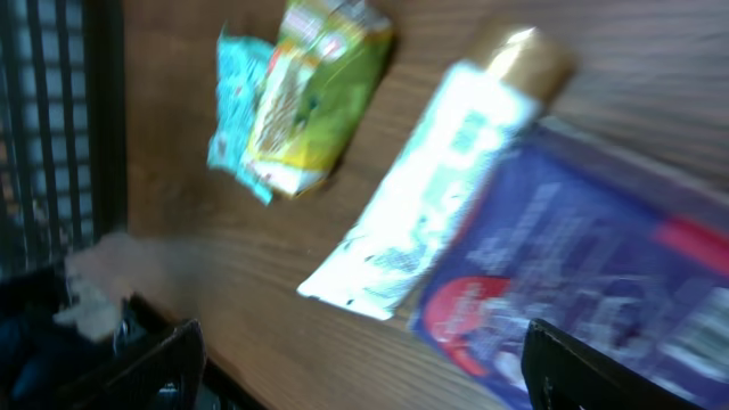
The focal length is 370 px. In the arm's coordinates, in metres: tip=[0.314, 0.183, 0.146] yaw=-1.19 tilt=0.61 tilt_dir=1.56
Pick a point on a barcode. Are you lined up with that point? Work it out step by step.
Barcode: at (697, 347)
Going straight down, the gripper lands at: (476, 240)
Offset right in the image ~ 0.084 m
Offset up in the image ~ -0.026 m
Image right, in the arm's axes = (cos(yaw), sin(yaw)) = (cos(-1.19), sin(-1.19)) = (0.372, -0.928)
Image up, in the arm's axes = (-sin(yaw), cos(yaw)) = (0.928, 0.372)
Move = offset right * image right + offset up * image up = 0.084 * (0.372, -0.928) + (-0.026) * (0.928, 0.372) = (0.007, -0.088) m
Goal = tip + move = (0.314, 0.183) + (0.007, -0.088) = (0.321, 0.095) m
Distance to move = sqrt(0.007**2 + (-0.088)**2) = 0.088 m
Lined up (within 0.02 m)? 0.088 >= 0.02, so no
